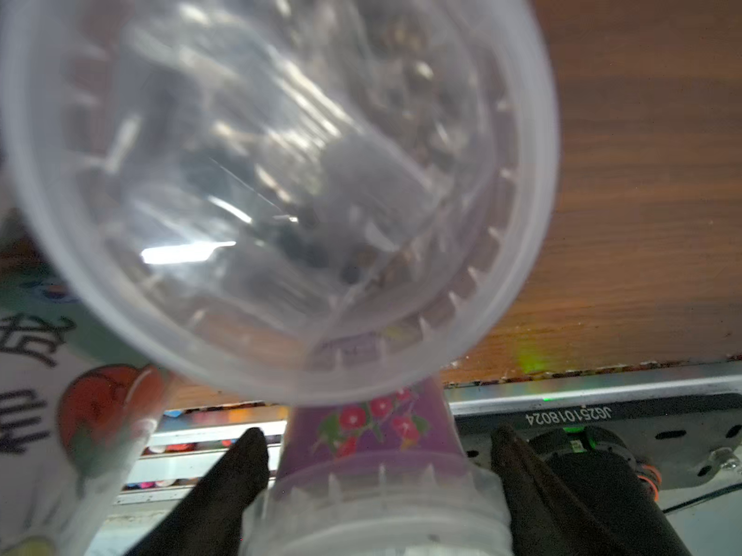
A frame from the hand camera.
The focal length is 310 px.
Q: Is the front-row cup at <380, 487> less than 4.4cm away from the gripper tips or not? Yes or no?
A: yes
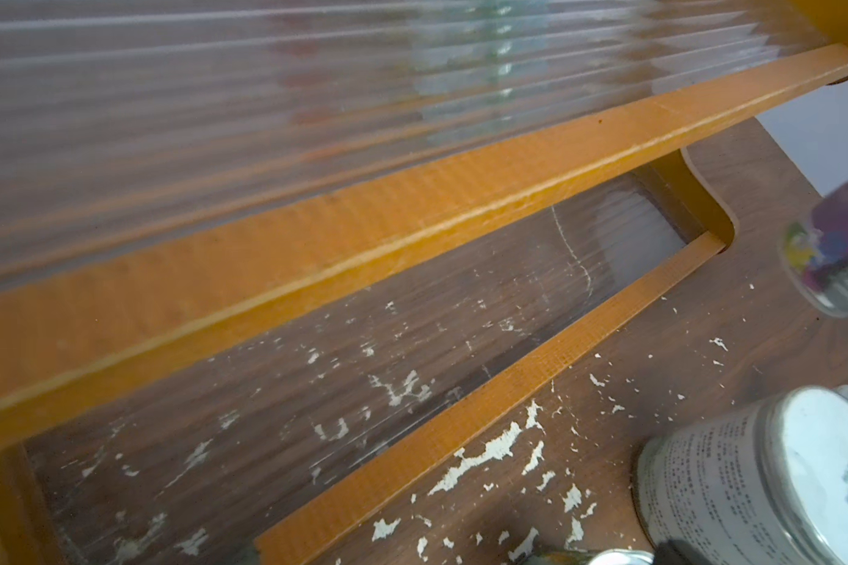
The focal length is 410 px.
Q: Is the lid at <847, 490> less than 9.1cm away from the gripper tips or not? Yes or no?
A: no
